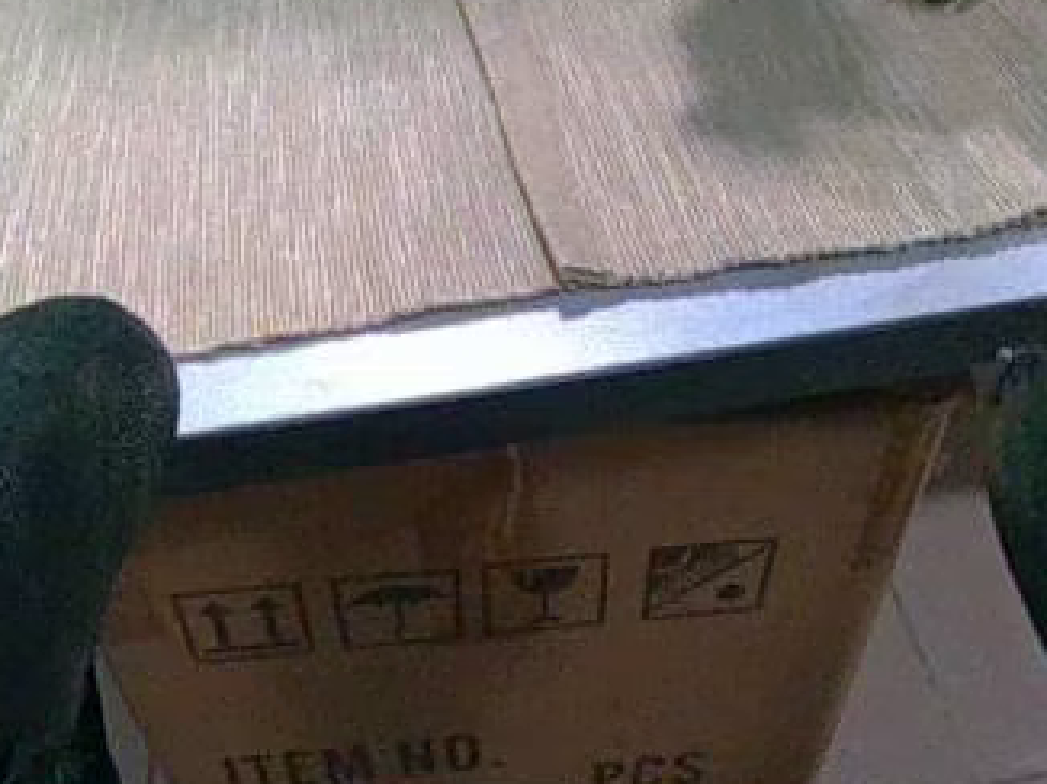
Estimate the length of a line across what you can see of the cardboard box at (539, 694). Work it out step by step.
True size ≈ 31.4 cm
Opposite edges: (150, 745), (861, 653)
Size in pixels = √((861 − 150)² + (745 − 653)²) = 717 px
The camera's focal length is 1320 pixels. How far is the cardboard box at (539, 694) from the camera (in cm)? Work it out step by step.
Depth = focal length × true size ÷ size in pixels = 1320 × 31.4 ÷ 717 = 57.8 cm
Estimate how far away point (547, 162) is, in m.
0.27
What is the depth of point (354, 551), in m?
0.47
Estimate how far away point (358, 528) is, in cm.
46.1
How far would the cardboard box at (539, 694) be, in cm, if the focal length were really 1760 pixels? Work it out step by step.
Depth = focal length × true size ÷ size in pixels = 1760 × 31.4 ÷ 717 = 77.1 cm
